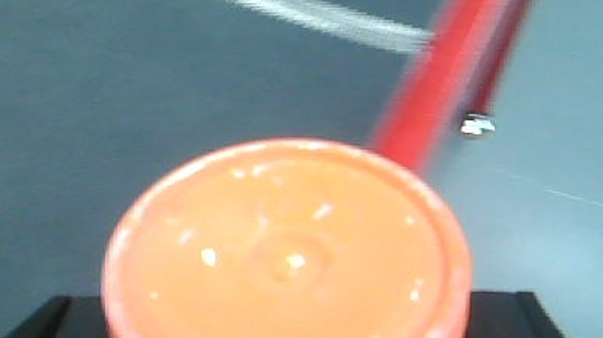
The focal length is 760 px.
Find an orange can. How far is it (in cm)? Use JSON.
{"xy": [288, 269], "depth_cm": 9.5}
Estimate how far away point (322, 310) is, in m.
0.089
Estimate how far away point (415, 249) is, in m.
0.097
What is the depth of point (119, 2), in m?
0.610
